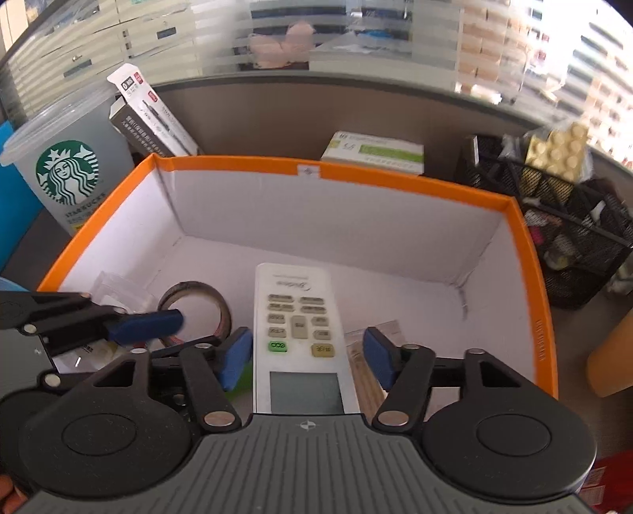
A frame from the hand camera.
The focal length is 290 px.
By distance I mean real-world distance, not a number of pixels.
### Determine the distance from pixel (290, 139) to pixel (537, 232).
27.0 centimetres

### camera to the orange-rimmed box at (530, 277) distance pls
12.9 centimetres

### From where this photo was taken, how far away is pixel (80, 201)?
23.6 centimetres

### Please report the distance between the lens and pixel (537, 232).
19.1 centimetres

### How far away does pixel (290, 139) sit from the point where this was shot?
31.5 centimetres

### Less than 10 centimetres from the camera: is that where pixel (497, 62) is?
no

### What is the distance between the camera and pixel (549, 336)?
10.0 centimetres

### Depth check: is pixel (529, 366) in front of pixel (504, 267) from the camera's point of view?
yes

